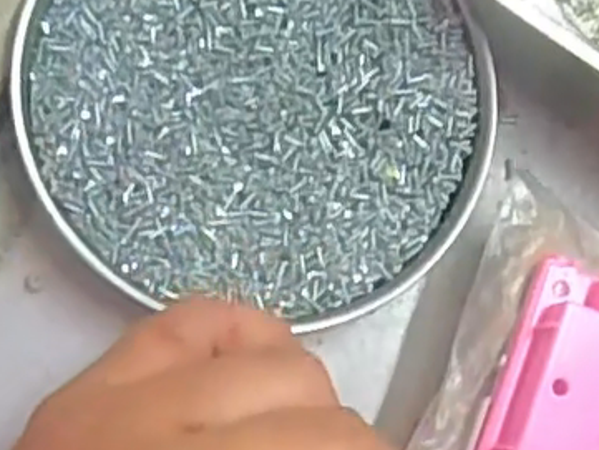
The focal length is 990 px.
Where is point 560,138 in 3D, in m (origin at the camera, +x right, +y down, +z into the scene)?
(0.086, -0.028, 0.329)

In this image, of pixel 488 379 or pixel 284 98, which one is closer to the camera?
pixel 488 379

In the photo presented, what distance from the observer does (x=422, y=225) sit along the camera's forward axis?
29.9cm

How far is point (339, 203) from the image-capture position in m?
0.298

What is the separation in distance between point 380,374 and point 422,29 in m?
0.105

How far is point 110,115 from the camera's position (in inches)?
11.17

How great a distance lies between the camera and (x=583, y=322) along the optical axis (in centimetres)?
26.2

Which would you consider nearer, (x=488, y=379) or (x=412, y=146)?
(x=488, y=379)

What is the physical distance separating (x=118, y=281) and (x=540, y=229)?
0.121m

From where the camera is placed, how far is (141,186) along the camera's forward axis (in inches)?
11.11

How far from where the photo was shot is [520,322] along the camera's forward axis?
274 millimetres

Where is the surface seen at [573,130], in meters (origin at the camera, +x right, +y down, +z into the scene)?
(0.090, -0.031, 0.331)

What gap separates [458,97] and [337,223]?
52 mm

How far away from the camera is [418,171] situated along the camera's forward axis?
301 mm

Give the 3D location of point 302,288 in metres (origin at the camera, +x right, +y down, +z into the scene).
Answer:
(0.001, 0.019, 0.290)

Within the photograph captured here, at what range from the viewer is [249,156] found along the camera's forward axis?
0.970ft

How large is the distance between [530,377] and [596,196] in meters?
0.091

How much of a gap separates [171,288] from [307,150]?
0.059m

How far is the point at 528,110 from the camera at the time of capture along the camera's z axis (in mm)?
327

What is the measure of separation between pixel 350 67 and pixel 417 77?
0.020 m
